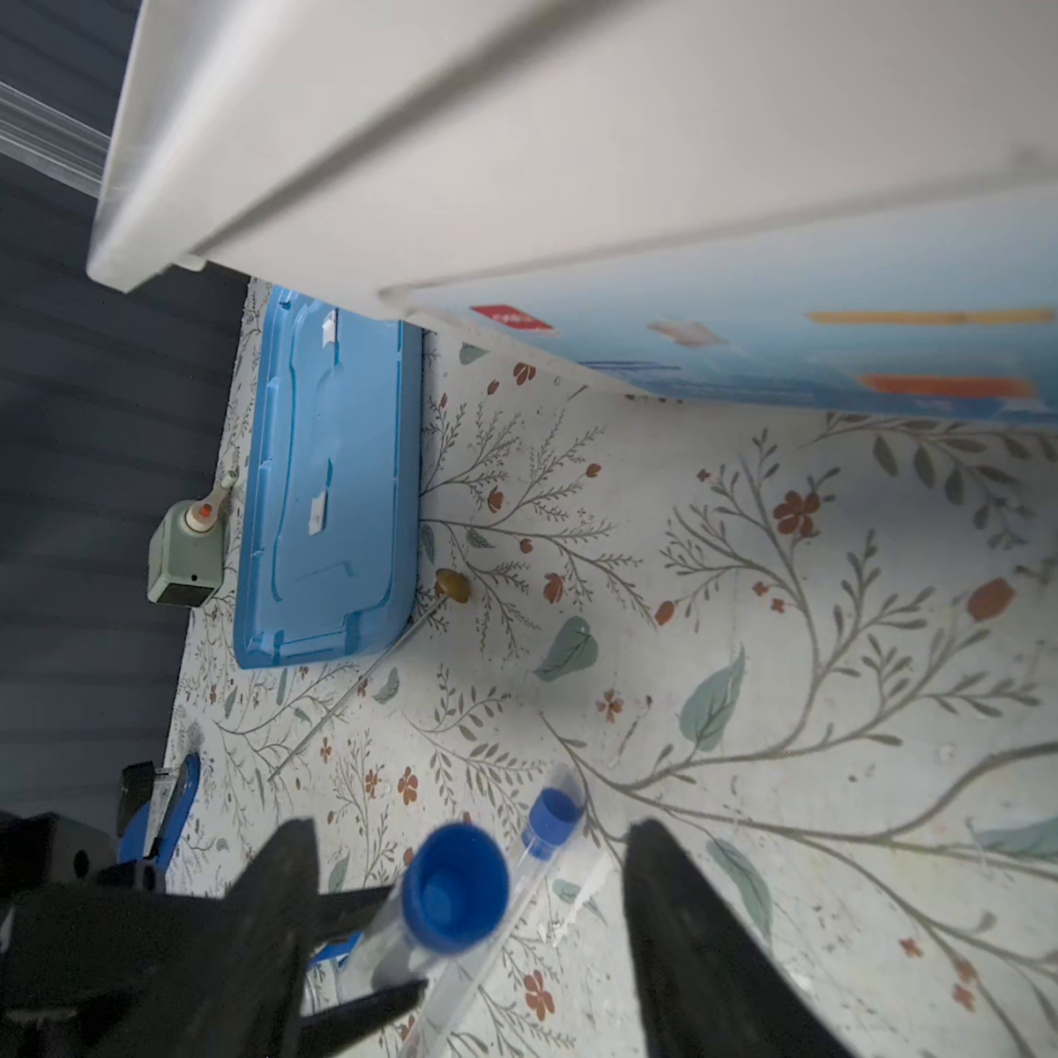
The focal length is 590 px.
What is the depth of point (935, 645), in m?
0.142
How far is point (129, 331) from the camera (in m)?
0.662
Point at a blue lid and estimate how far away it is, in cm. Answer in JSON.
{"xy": [459, 872], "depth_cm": 9.0}
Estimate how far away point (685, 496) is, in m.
0.201
